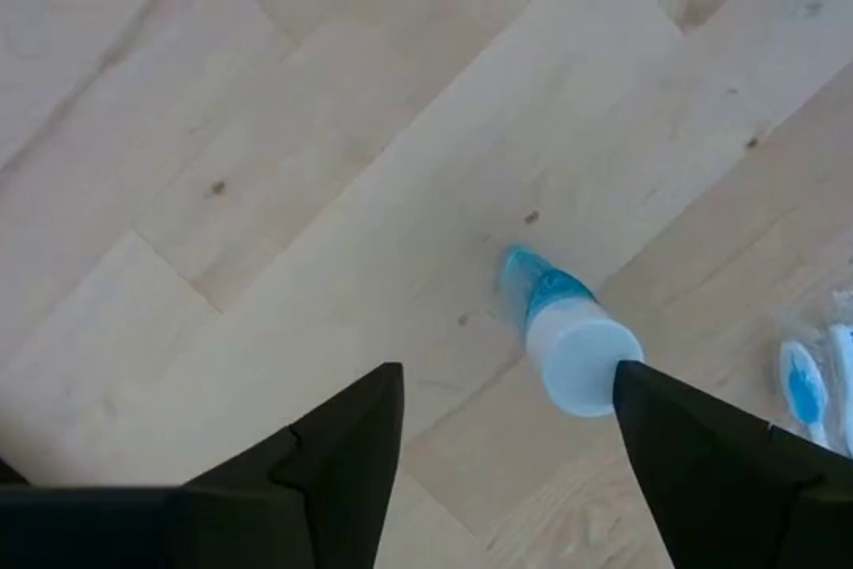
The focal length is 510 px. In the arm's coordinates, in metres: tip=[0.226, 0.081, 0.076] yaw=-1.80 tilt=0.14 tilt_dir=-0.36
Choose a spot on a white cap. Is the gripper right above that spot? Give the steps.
White cap: pixel (569, 335)
Spot straight below the gripper: (481, 288)
Error right in the image ≈ 0.017 m
Error up in the image ≈ 0.005 m, ignoring height (the point only appears below the landing spot because of the viewpoint)
Image right, in the arm's axes = (cos(yaw), sin(yaw)) = (cos(-1.80), sin(-1.80)) = (-0.227, -0.974)
Image up, in the arm's axes = (-sin(yaw), cos(yaw)) = (0.974, -0.227)
Move = error right · image right + error up · image up = 0.017 · (-0.227, -0.974) + 0.005 · (0.974, -0.227) = (0.001, -0.018) m
Target = tip + move = (0.226, 0.081) + (0.001, -0.018) = (0.227, 0.063) m
Distance to move = √(0.001² + (-0.018)²) = 0.018 m
Lined up (within 0.02 m)? 0.018 < 0.02, so yes
